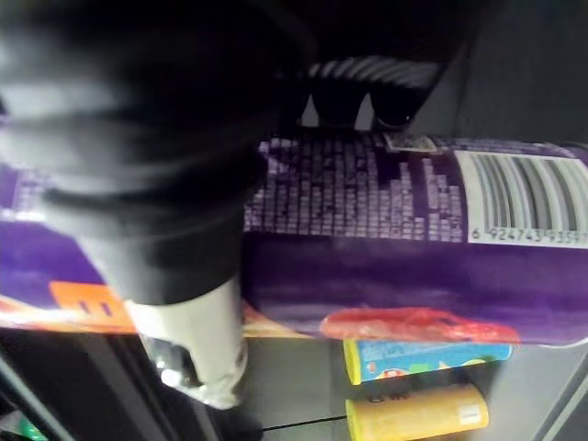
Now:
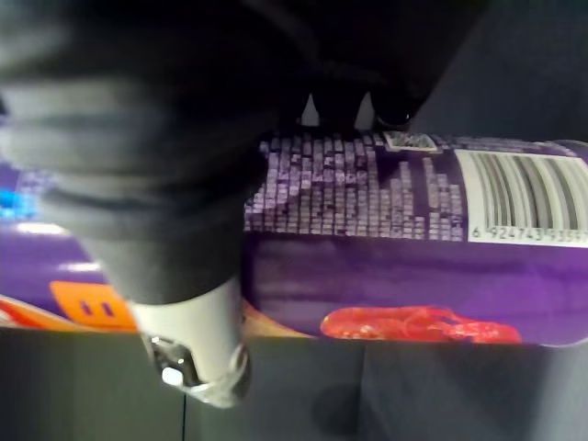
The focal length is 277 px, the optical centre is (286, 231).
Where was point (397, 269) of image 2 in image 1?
moved
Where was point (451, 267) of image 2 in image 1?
moved
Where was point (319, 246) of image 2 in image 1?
moved
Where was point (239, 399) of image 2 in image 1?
on the gripper
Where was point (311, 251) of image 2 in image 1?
moved
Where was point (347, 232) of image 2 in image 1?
moved
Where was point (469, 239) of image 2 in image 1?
moved
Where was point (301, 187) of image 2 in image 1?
moved
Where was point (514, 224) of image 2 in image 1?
moved
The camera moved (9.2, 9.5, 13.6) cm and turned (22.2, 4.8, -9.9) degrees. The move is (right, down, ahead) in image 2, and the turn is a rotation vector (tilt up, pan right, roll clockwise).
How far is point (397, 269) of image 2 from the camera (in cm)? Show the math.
Match in image 1: it moved, so can't triangulate
Depth ≈ 7.6 cm
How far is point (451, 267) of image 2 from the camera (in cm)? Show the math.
Match in image 1: it moved, so can't triangulate
Depth ≈ 7.5 cm
